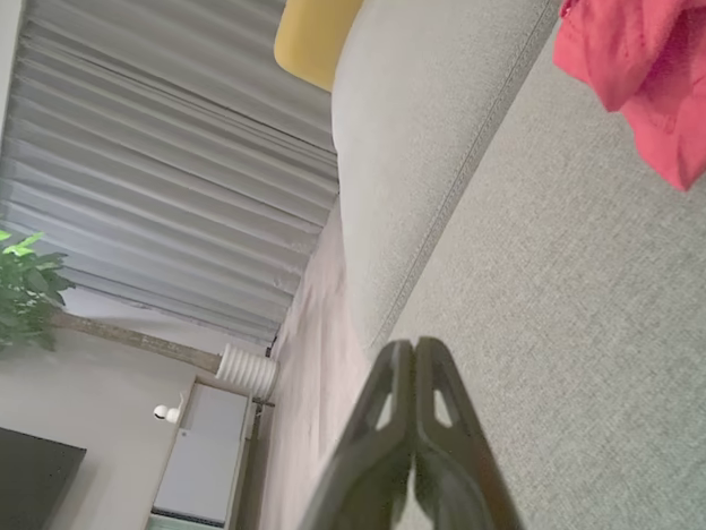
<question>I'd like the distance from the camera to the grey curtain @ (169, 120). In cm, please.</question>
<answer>376.2 cm</answer>
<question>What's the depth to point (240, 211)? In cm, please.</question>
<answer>402.7 cm</answer>
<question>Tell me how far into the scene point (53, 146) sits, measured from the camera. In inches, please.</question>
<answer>149.4 in</answer>
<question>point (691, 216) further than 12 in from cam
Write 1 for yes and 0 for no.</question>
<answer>0</answer>
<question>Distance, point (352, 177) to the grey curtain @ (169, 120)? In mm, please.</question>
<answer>3068 mm</answer>
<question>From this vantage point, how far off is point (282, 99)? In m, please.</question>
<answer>3.721 m</answer>
